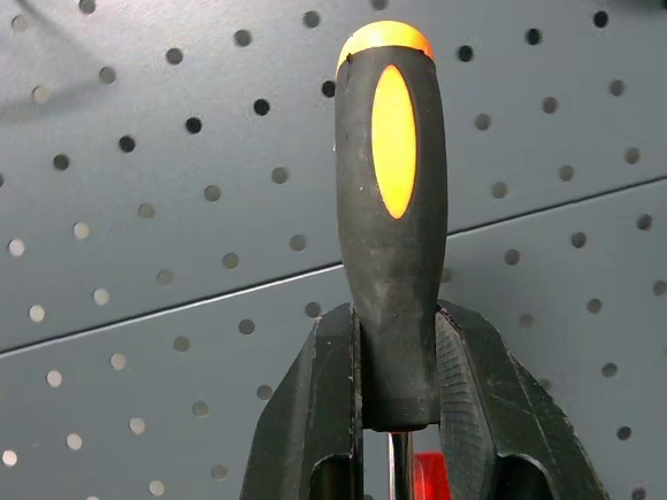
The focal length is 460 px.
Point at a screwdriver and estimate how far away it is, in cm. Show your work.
Position in the image: (390, 129)
Opposite edges: (350, 287), (438, 284)
Span in the image = sqrt((438 - 350)**2 + (287 - 284)**2) = 88 px
Real span ~ 1.8 cm
Depth = focal length * real span / span in the image = 460 * 1.8 / 88 = 9.4 cm
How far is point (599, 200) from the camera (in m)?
0.204
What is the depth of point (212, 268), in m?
0.205
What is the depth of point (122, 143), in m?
0.203
